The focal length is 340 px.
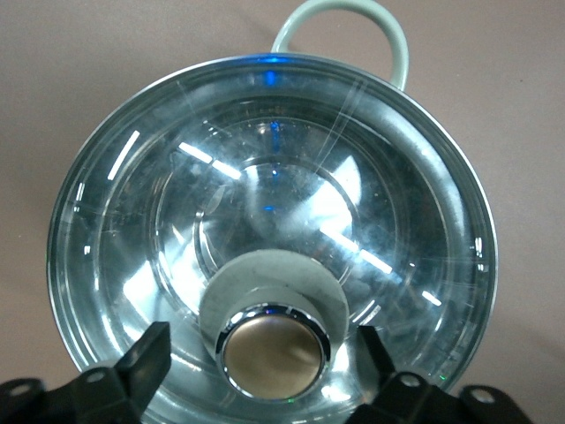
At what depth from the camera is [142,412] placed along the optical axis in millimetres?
128

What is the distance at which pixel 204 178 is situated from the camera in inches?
8.74

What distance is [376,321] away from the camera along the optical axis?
231mm

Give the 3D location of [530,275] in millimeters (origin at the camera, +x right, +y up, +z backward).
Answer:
(238, -58, -330)

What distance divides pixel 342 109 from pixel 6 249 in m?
0.34

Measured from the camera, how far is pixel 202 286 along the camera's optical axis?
0.807 ft

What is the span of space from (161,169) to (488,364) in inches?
14.55

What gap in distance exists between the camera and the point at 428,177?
0.590 feet

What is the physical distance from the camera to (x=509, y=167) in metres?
0.31

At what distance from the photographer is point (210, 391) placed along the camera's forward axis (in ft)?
0.69

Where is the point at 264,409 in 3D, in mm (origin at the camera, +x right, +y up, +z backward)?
(-13, -117, -205)

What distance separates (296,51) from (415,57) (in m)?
0.10

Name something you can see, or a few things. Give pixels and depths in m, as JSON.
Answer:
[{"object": "tan knob", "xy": [272, 352], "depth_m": 0.127}]

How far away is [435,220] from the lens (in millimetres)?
189

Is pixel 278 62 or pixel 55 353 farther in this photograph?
pixel 55 353

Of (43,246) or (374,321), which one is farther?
(43,246)

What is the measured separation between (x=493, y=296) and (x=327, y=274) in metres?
0.10

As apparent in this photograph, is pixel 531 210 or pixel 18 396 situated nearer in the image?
pixel 18 396
